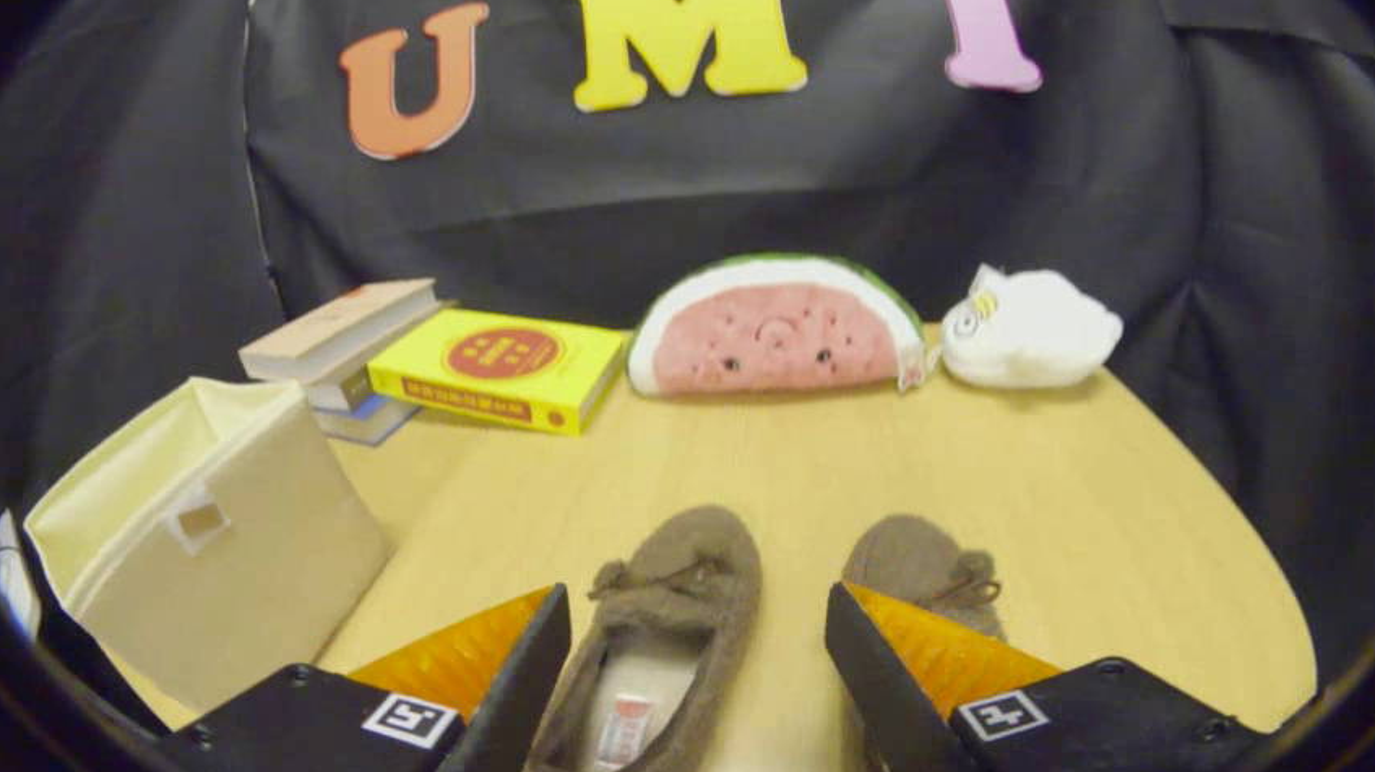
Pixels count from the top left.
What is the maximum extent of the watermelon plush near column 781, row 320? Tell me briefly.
0.274 m end to end.
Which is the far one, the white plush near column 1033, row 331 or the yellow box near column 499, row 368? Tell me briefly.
The more distant is the yellow box.
